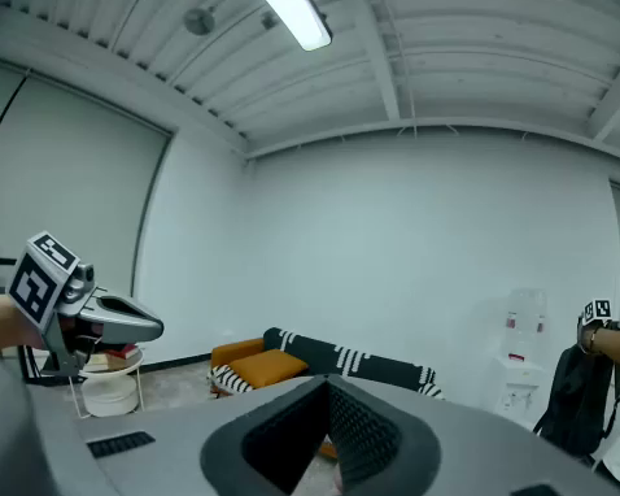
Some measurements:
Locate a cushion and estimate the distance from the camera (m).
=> <270, 366>, 1.28m
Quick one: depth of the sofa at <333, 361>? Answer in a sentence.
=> Its depth is about 1.39m.
